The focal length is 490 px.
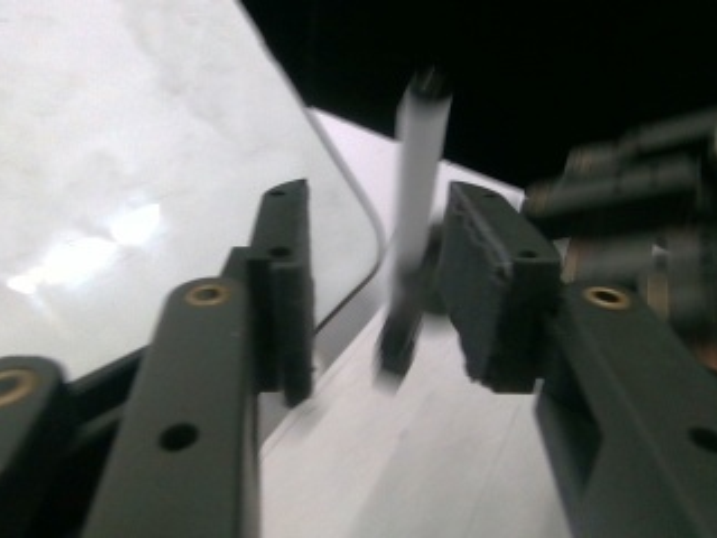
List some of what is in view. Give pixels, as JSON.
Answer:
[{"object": "marker", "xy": [415, 178]}]

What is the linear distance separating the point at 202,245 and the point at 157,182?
0.03 meters

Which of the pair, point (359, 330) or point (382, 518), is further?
point (359, 330)

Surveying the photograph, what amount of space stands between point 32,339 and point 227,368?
0.456 feet

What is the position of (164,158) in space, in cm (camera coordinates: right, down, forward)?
(-8.8, -5.0, 21.8)

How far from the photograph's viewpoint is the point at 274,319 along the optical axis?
3.33 inches

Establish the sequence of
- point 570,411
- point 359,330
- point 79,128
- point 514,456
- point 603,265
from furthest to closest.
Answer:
point 359,330
point 514,456
point 79,128
point 603,265
point 570,411

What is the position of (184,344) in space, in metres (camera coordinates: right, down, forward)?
(-0.024, 0.010, 0.066)

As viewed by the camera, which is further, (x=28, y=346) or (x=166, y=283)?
(x=166, y=283)

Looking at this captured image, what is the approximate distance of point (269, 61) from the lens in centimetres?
28.3

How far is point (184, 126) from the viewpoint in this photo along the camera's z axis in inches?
9.06

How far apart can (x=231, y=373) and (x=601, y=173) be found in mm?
147

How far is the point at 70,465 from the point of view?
62 mm

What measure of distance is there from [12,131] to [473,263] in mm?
180

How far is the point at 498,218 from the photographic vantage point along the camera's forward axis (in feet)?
0.31

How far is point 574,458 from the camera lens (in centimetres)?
7.0

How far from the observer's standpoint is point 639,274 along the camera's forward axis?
139 millimetres

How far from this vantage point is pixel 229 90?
255 millimetres
